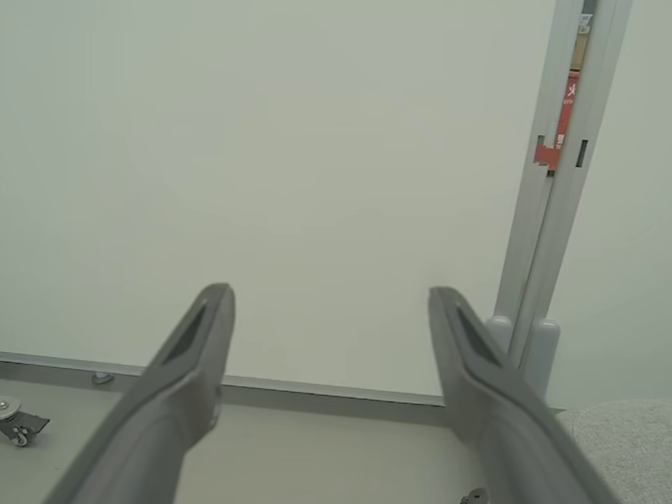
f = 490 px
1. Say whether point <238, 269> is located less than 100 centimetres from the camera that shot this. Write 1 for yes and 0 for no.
1
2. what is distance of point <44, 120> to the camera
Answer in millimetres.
662
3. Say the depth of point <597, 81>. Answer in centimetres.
60.1
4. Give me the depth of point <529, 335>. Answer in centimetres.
73.0
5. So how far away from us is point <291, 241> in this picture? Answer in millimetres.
706
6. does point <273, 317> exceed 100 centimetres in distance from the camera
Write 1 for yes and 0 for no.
0
